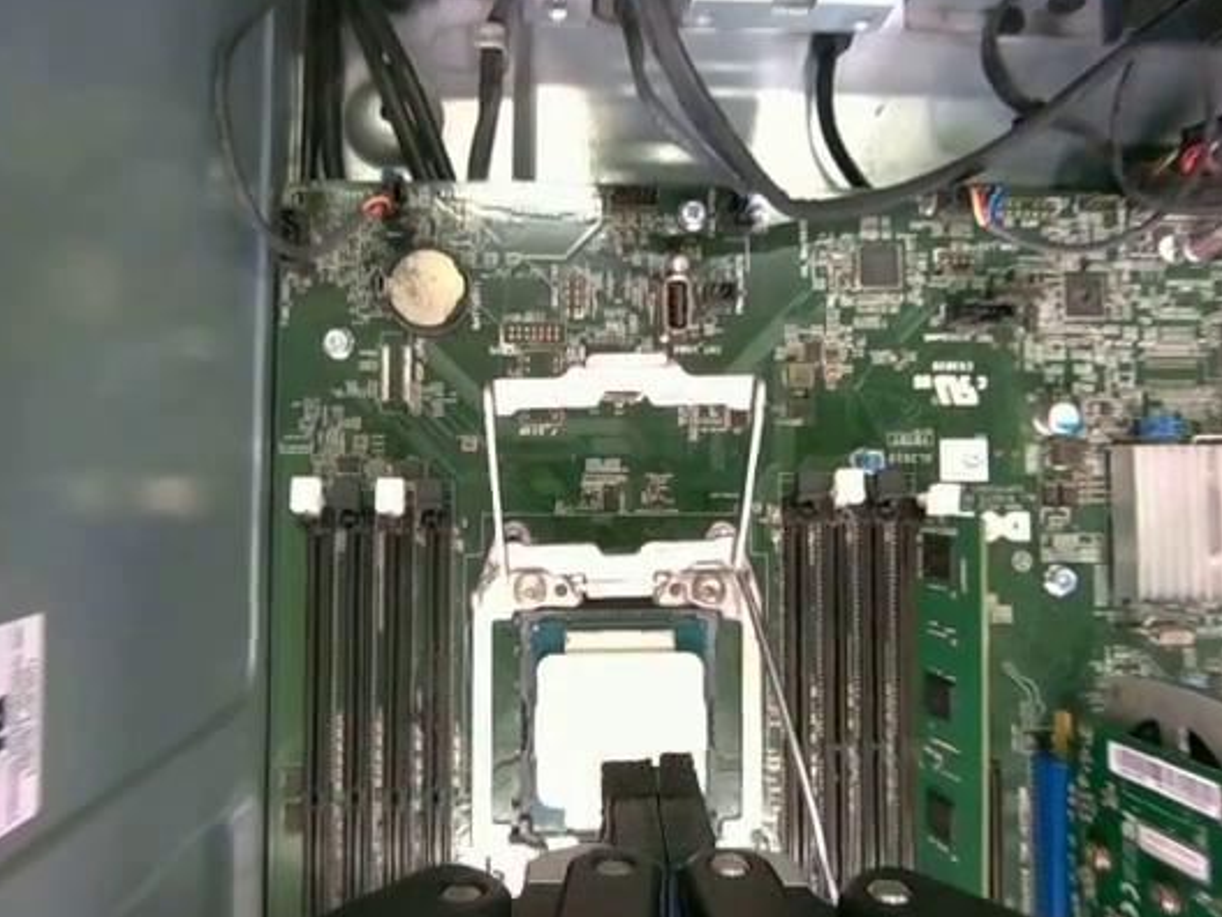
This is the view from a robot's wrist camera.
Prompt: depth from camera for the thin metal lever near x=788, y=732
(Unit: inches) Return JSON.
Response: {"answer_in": 9.4}

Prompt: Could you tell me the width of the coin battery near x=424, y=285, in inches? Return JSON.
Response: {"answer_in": 0.9}

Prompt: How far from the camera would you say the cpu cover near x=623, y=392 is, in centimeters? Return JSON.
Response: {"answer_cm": 24.6}

